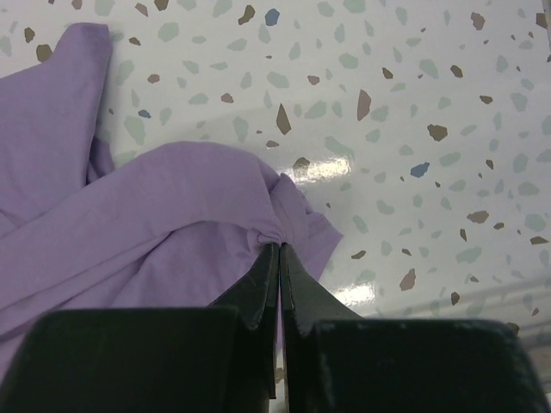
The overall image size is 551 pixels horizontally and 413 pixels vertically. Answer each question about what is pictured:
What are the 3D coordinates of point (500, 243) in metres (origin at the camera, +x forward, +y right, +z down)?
(0.320, 0.208, 0.030)

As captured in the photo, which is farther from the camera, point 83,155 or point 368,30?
point 368,30

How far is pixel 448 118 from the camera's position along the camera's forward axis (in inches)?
12.26

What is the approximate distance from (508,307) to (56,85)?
0.46 metres

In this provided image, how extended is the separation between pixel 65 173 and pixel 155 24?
14.9 centimetres

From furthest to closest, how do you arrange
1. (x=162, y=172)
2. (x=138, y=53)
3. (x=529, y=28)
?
(x=529, y=28) > (x=138, y=53) > (x=162, y=172)

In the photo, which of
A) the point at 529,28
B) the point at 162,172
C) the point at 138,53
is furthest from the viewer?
the point at 529,28

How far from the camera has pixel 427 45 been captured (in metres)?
0.31

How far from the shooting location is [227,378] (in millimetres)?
36

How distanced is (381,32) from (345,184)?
14.2cm

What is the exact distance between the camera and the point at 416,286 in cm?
31.6

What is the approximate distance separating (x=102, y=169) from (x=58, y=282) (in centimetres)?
9.9

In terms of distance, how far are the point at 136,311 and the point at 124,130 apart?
29.8 centimetres

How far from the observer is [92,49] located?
277 mm

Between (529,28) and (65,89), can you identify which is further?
(529,28)

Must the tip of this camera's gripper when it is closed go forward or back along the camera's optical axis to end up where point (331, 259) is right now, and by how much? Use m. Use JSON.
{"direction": "forward", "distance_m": 0.161}

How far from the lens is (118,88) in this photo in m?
0.29

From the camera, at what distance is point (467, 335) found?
3.2 centimetres

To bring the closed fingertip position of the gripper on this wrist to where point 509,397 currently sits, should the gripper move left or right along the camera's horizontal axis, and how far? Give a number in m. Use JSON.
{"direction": "right", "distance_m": 0.021}

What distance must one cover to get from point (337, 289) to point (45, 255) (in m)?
0.25

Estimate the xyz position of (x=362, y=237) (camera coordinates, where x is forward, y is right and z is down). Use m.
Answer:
(0.311, 0.074, 0.023)

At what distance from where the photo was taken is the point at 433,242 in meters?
0.32

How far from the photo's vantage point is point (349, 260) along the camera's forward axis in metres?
0.31

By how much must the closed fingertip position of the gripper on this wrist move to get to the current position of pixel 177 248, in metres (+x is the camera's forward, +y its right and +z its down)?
(0.132, -0.086, 0.012)

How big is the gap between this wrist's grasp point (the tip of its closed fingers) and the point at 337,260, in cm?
17.1

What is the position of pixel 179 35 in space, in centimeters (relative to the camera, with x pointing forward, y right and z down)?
(29.3, -9.0, -15.4)

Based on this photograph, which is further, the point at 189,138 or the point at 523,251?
the point at 523,251
